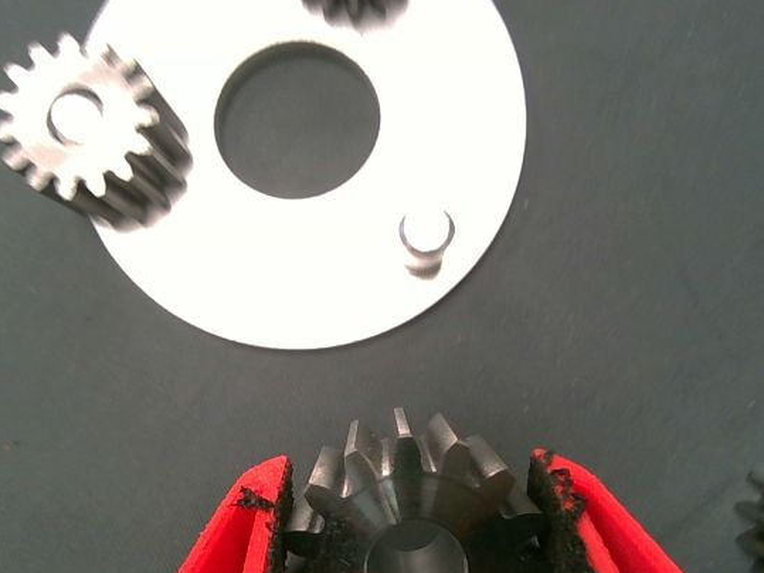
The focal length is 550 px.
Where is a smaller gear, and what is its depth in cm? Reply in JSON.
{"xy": [90, 131], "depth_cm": 14.0}
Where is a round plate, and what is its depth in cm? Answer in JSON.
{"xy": [260, 270], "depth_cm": 16.4}
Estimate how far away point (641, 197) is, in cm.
17.2
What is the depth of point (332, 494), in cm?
8.4
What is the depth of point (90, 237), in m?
0.17
